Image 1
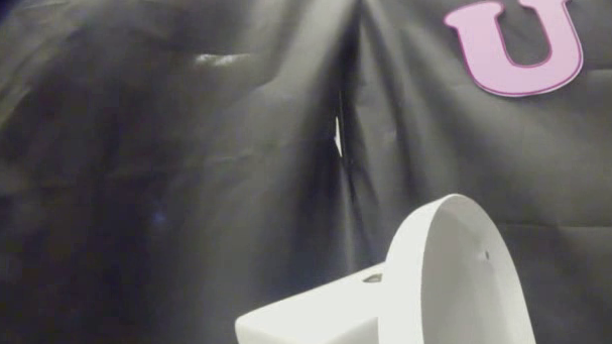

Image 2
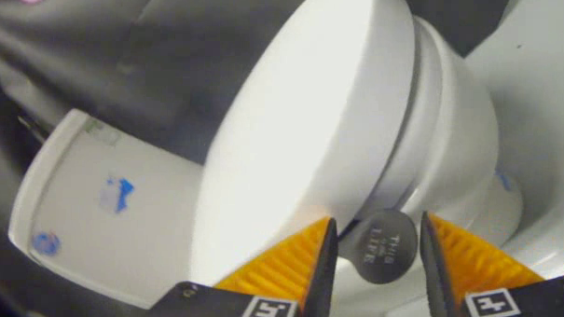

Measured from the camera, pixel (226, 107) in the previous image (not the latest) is 35 centimeters away.
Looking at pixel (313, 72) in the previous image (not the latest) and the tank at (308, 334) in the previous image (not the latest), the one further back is pixel (313, 72) in the previous image (not the latest).
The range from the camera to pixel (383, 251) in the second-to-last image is 38 centimeters.
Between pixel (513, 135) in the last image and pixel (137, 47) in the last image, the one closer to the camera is pixel (513, 135) in the last image.
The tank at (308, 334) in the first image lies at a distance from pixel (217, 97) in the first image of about 30 centimeters.
